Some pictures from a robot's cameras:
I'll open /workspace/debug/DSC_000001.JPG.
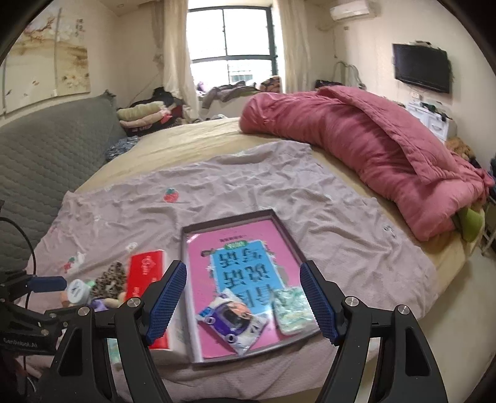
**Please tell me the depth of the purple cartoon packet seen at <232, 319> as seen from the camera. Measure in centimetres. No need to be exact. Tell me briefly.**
Estimated at 25 centimetres.

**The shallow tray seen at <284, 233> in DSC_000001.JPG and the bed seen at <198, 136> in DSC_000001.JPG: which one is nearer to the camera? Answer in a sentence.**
The shallow tray sits closer.

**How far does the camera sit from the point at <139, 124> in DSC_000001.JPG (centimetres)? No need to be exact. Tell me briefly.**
Maybe 160 centimetres.

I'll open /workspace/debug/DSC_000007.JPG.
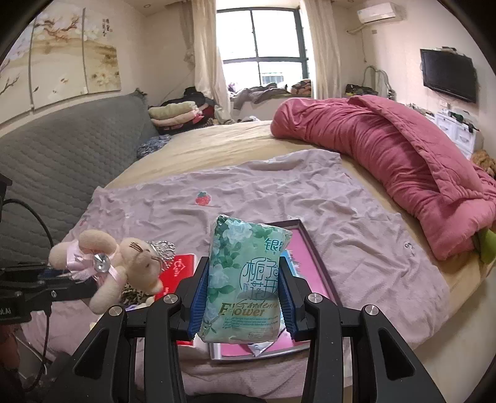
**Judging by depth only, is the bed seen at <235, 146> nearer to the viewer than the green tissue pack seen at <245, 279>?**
no

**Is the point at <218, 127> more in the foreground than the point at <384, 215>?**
no

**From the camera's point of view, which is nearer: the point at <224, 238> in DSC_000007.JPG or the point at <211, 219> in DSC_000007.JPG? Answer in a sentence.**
The closer one is the point at <224, 238> in DSC_000007.JPG.

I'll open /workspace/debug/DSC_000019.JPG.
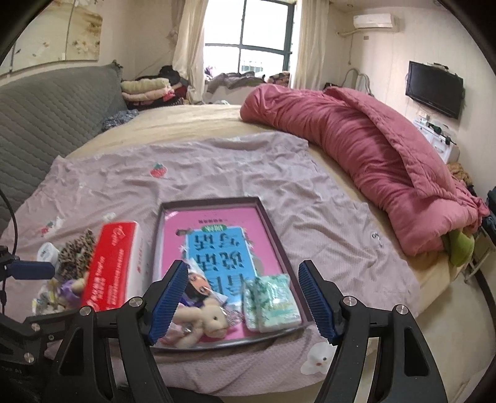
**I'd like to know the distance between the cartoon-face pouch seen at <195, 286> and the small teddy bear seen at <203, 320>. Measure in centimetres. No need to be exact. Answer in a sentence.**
The distance is about 6 centimetres.

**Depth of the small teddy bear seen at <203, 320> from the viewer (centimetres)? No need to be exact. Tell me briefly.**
20 centimetres or so.

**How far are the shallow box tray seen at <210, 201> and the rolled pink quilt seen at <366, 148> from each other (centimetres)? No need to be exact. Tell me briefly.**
Close to 52 centimetres.

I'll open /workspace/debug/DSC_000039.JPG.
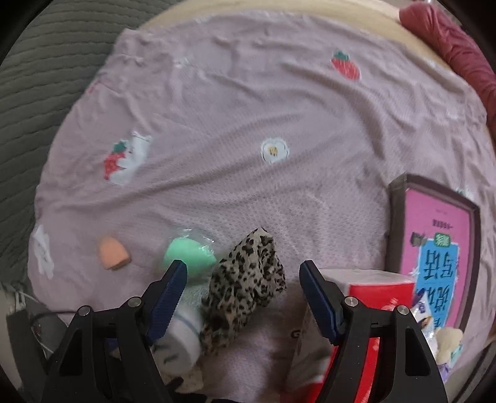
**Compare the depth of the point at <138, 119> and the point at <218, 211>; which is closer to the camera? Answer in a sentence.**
The nearer one is the point at <218, 211>.

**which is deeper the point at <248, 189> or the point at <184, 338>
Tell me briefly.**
Probably the point at <248, 189>.

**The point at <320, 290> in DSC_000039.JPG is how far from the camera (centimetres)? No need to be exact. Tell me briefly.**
Roughly 8 centimetres from the viewpoint.

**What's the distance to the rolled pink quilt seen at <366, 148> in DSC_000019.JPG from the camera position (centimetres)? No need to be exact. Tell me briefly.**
Around 51 centimetres.

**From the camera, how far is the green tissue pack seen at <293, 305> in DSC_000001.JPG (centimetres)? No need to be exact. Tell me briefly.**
About 27 centimetres from the camera.

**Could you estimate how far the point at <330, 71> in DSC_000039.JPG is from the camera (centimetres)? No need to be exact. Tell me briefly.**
About 22 centimetres.

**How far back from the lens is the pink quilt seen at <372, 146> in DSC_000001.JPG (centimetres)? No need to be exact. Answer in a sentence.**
The pink quilt seen at <372, 146> in DSC_000001.JPG sits about 50 centimetres away.

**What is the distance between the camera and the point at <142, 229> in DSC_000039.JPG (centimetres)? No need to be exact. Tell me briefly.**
Looks like 21 centimetres.

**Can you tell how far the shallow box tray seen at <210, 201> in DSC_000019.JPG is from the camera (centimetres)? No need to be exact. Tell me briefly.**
43 centimetres, roughly.

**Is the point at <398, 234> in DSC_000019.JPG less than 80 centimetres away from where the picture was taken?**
yes

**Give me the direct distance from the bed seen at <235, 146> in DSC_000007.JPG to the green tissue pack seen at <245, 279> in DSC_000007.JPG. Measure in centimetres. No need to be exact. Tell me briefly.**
Best guess: 112 centimetres.

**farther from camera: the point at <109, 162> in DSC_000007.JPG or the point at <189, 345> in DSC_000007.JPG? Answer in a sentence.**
The point at <109, 162> in DSC_000007.JPG is farther.

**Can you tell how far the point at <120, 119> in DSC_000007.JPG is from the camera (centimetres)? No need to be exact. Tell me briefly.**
116 centimetres or so.

